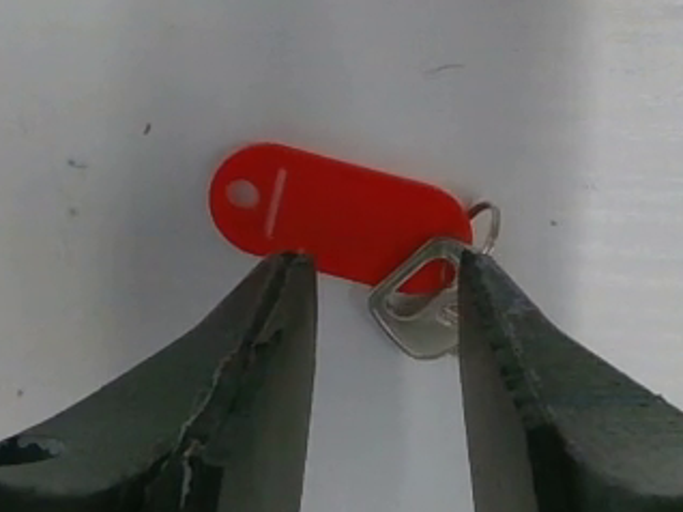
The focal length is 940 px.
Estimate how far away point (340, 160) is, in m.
0.171
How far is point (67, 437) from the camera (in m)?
0.075
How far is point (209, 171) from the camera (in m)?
0.172
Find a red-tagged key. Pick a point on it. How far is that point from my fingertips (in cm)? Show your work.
Where the fingertips would meet: pixel (384, 273), depth ≈ 14.9 cm
Red-tagged key: pixel (297, 203), depth ≈ 17.2 cm
Forward = object depth - fingertip depth = 17.2 - 14.9 = 2.3 cm
Right of the fingertips ≈ -1.6 cm
Down from the fingertips ≈ -1.0 cm
Distance = sqrt(forward^2 + right^2 + down^2) = sqrt(2.3^2 + (-1.6)^2 + (-1.0)^2) = 3.0 cm
